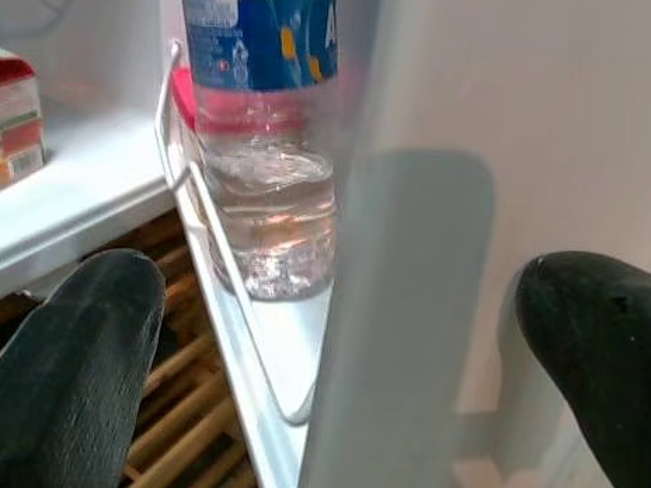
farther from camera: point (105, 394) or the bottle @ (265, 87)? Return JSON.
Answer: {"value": "bottle @ (265, 87)"}
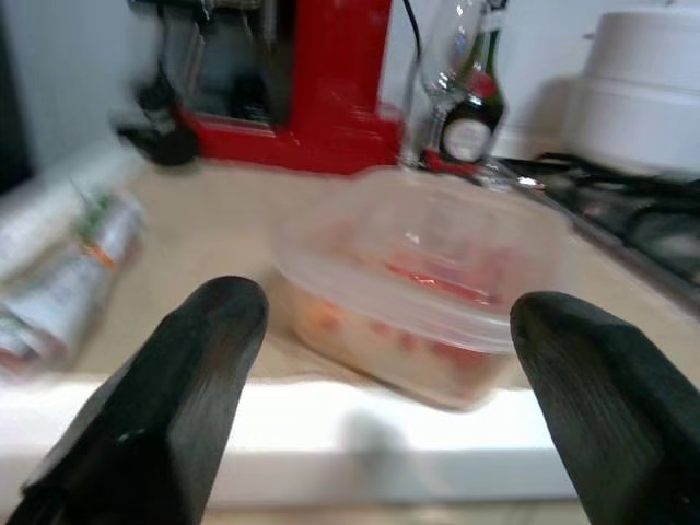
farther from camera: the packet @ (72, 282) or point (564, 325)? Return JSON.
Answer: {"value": "packet @ (72, 282)"}
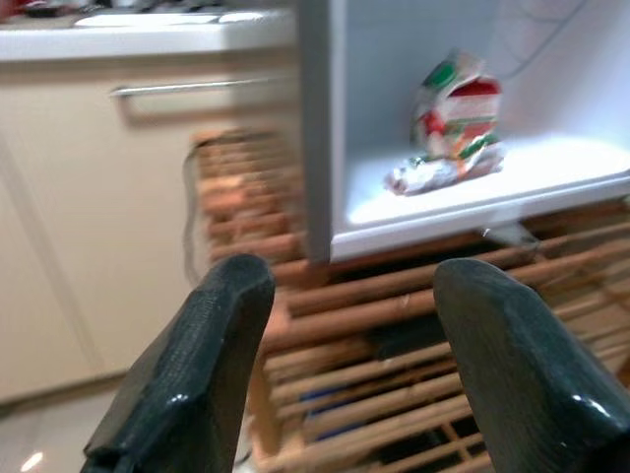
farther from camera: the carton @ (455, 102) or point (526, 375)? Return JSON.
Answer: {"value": "carton @ (455, 102)"}
